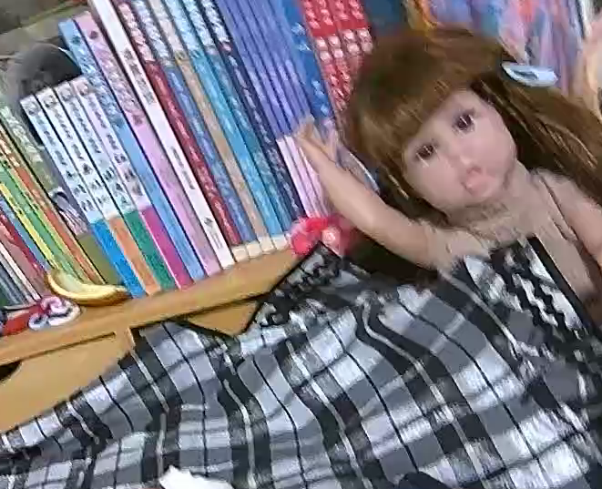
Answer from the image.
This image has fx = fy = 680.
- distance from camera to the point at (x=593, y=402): 33 cm.
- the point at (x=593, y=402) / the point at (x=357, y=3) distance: 31 cm.
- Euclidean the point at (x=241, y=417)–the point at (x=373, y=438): 12 cm.
